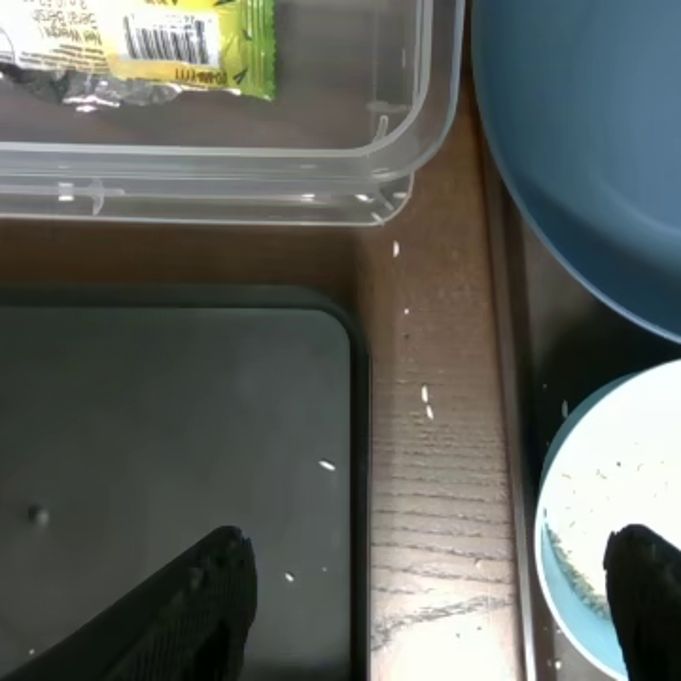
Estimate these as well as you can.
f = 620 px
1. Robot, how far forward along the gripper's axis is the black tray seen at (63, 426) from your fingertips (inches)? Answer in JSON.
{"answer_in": 5.1}
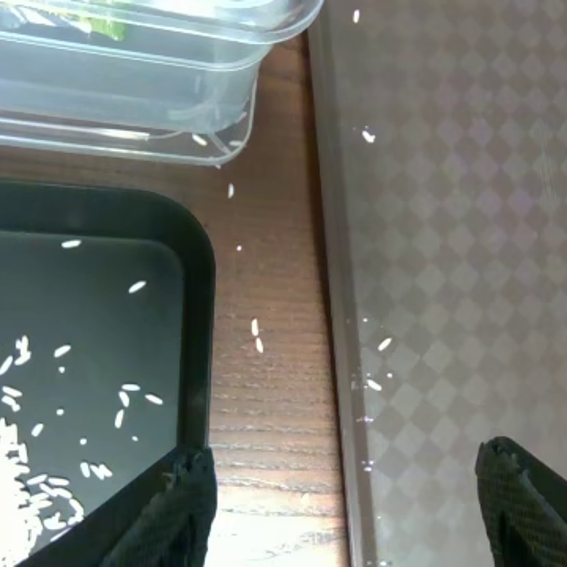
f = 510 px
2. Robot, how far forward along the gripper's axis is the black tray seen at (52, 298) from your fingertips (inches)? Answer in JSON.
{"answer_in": 3.9}
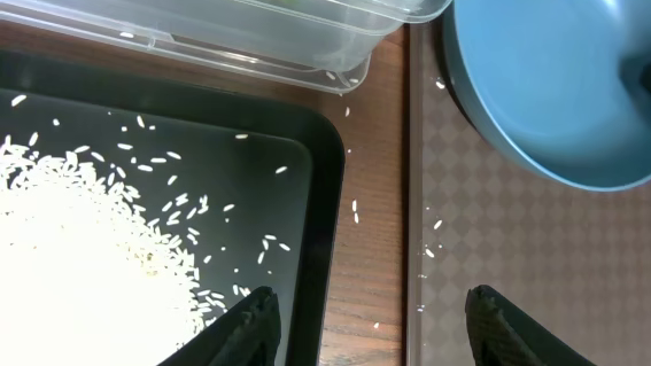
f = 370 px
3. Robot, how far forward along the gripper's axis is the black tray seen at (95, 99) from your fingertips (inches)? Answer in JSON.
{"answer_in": 4.5}
